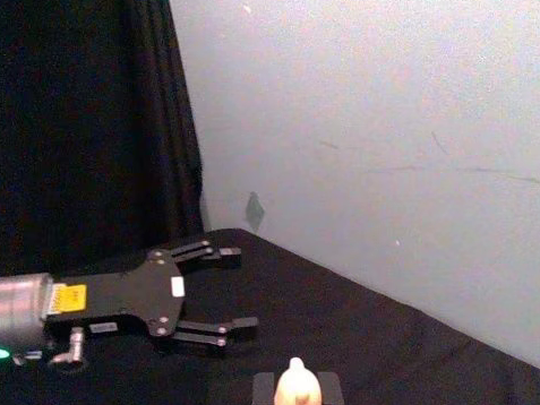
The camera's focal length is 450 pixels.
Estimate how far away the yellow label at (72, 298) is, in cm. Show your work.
Physical size ≈ 2.1 cm
Endpoints: (55, 300), (85, 297)
Size in the image = √((85 − 55)² + (300 − 297)²) = 30 px
Depth = focal length × physical size / size in the image = 450 × 2.1 / 30 = 31.5 cm
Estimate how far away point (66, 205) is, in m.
0.897
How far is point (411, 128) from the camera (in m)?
0.472
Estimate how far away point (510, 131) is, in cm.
38.5
